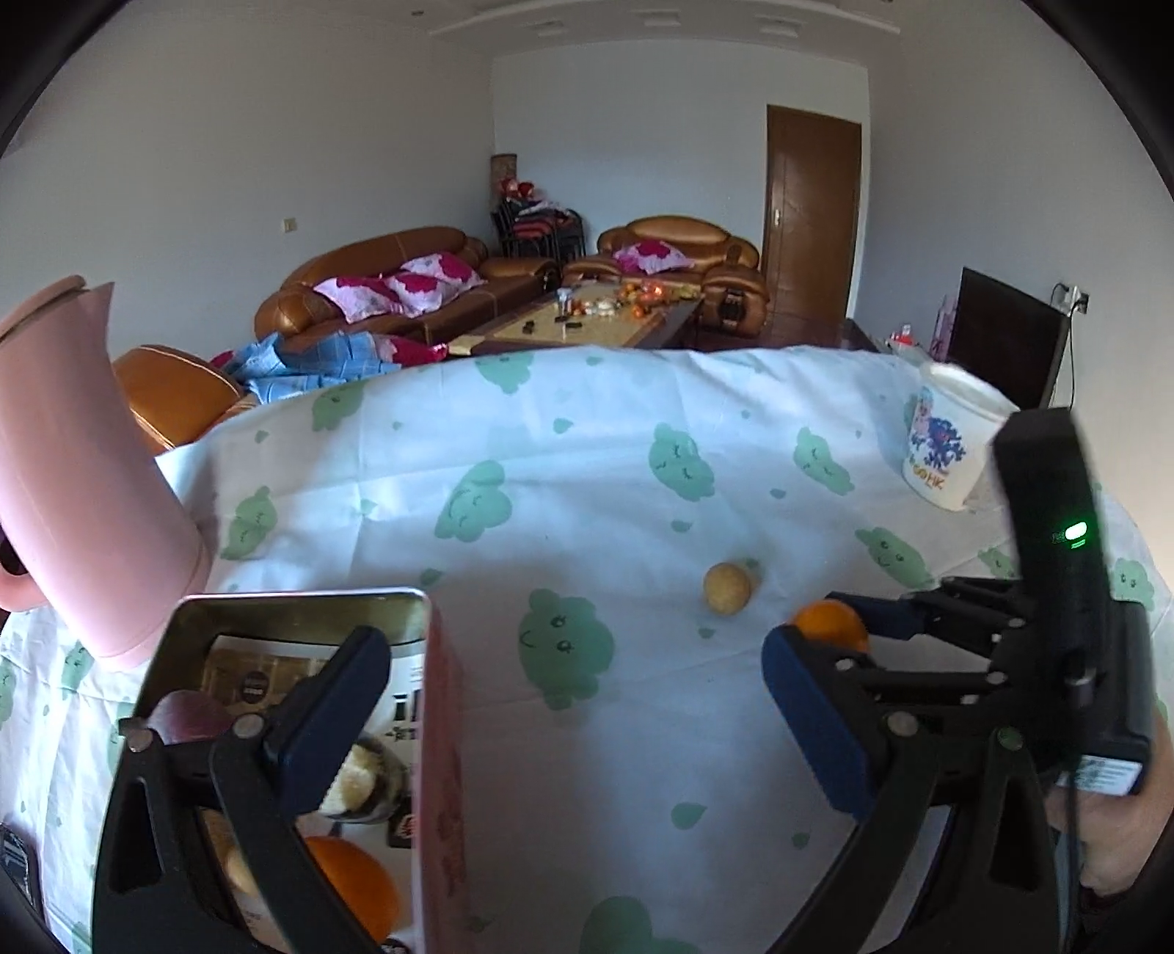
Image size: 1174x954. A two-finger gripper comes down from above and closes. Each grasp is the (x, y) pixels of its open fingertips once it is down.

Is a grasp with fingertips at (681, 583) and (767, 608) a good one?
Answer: Yes

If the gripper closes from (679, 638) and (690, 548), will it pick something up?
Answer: No

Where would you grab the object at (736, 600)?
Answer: [[682, 583], [766, 611]]

